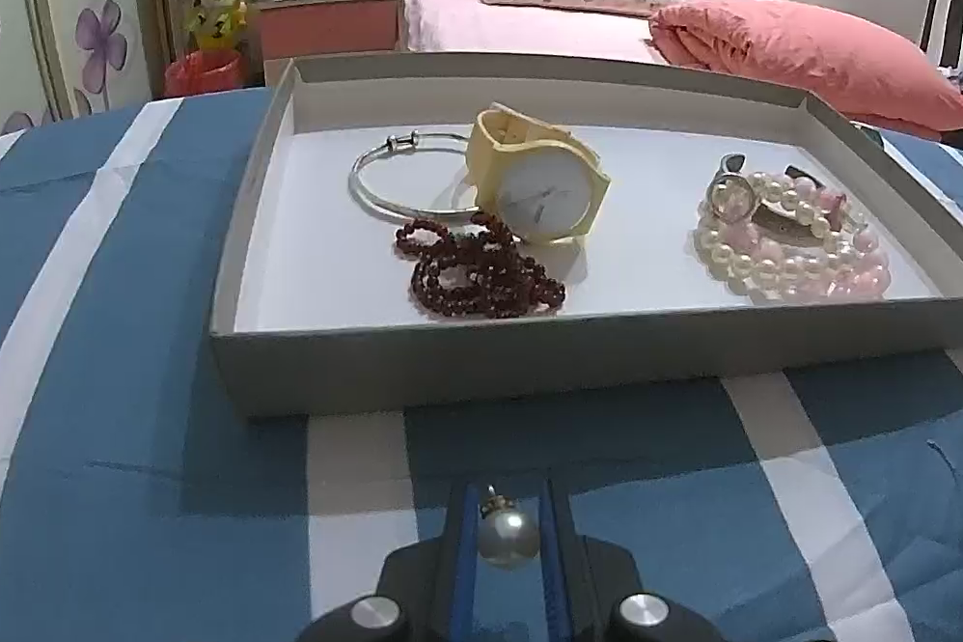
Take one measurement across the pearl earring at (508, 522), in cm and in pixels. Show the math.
Actual span ≈ 1.4 cm
Edge pixels: (508, 497), (508, 566)
Span in the image = 566 - 497 = 69 px
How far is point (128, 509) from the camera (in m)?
0.13
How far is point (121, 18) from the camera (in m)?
1.26
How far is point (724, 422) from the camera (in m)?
0.17
